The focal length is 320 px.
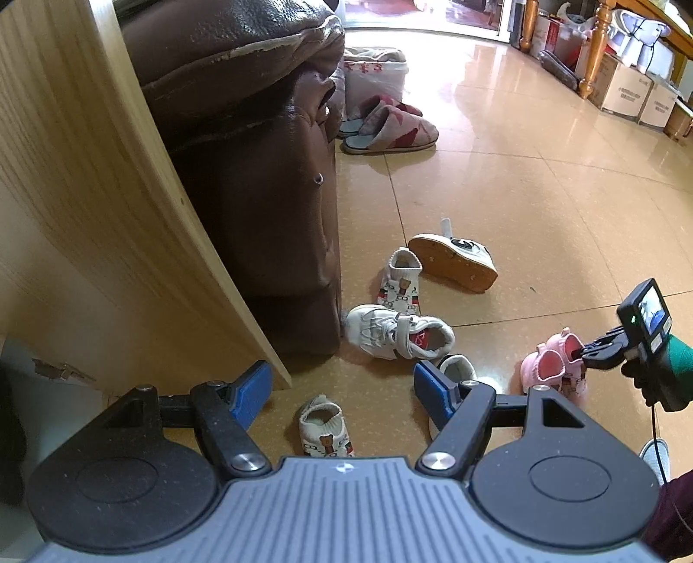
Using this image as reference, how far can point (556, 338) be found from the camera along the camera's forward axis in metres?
0.412

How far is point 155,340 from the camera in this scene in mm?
233

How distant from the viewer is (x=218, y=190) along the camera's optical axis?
16.9 centimetres

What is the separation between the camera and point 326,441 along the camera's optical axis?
38.4cm

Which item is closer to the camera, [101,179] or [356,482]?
[356,482]

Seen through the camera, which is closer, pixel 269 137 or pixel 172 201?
pixel 172 201

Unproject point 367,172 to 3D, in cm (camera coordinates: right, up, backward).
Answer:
(5.8, 26.6, -71.2)

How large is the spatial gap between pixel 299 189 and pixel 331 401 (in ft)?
1.113

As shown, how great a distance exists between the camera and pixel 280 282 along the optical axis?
0.261 m

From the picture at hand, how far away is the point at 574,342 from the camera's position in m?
0.393

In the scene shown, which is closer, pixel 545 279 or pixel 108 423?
pixel 108 423

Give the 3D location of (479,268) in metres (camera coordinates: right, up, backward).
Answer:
(0.226, 0.032, -0.502)

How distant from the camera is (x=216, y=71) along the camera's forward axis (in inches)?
3.78

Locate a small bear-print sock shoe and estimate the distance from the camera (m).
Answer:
(325,429), 0.399 m

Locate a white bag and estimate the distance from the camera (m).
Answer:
(375, 74), 0.727 m

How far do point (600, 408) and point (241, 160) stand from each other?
63.3 cm

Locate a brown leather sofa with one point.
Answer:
[260,173]

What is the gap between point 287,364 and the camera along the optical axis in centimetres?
48.5

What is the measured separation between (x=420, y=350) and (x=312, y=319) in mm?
155

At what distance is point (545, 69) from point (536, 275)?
1615mm

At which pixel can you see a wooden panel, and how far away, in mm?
[87, 195], 106 mm

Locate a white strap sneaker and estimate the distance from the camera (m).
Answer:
(399, 331), 0.422 m
